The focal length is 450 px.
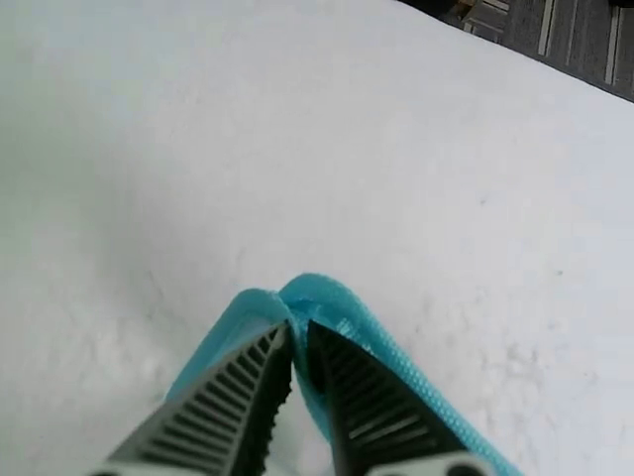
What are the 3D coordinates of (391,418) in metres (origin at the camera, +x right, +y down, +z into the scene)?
(0.014, 0.036, 0.088)

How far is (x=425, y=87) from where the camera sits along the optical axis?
33.0 cm

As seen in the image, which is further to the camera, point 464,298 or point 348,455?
point 464,298

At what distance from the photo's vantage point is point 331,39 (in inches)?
12.71

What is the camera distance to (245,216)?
0.298 m

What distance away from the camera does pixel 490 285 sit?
321 mm

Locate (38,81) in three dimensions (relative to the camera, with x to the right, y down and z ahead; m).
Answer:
(-0.180, -0.100, 0.288)

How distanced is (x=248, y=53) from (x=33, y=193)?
167mm

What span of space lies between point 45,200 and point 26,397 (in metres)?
0.118

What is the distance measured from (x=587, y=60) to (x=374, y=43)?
4.206 ft

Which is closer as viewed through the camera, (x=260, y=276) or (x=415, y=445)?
(x=415, y=445)

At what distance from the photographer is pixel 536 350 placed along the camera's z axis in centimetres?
32.0

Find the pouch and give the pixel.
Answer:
[332, 301]

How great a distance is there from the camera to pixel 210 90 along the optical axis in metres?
0.305

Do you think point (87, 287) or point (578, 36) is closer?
point (87, 287)

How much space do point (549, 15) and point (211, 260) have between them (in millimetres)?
1414

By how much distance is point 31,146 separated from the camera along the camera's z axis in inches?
11.12

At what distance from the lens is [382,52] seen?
0.328 m
